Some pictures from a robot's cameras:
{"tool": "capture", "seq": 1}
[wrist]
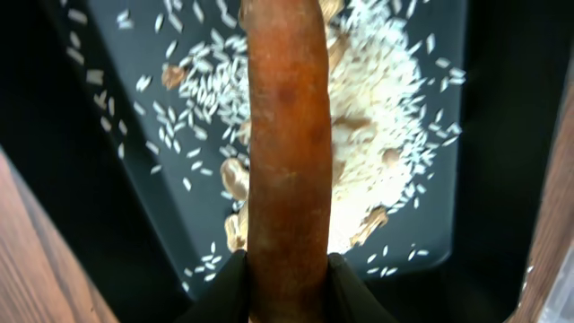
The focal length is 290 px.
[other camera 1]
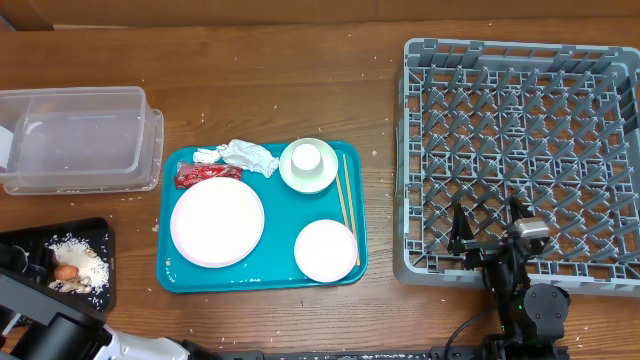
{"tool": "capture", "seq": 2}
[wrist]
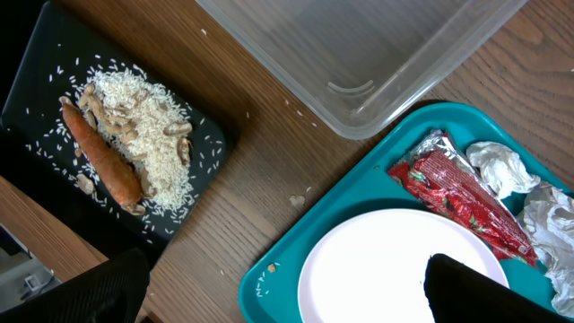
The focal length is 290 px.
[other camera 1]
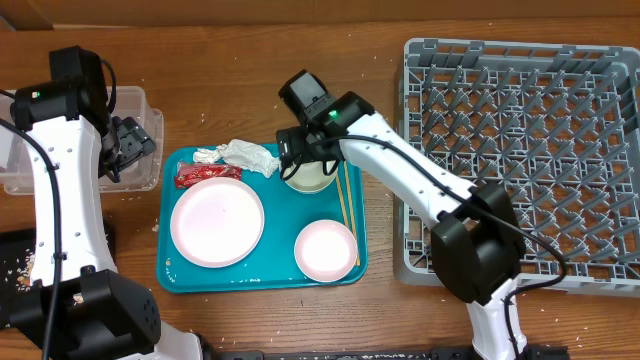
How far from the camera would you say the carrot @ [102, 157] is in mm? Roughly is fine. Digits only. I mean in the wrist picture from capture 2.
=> 291
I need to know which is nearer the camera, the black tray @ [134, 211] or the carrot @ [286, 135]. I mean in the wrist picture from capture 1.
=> carrot
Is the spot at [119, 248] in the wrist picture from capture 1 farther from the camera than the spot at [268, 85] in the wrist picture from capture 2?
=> nope
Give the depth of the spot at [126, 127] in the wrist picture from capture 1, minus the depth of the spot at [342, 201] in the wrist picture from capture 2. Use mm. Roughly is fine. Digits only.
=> -146
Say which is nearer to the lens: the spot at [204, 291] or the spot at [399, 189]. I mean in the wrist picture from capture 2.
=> spot at [399, 189]
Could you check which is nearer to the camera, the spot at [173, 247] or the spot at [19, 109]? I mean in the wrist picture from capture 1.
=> spot at [19, 109]
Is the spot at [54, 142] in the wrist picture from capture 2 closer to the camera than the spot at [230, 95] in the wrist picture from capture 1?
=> nope
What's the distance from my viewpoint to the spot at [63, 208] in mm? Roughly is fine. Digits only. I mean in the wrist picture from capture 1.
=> 122
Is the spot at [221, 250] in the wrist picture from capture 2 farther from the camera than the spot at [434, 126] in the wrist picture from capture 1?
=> yep
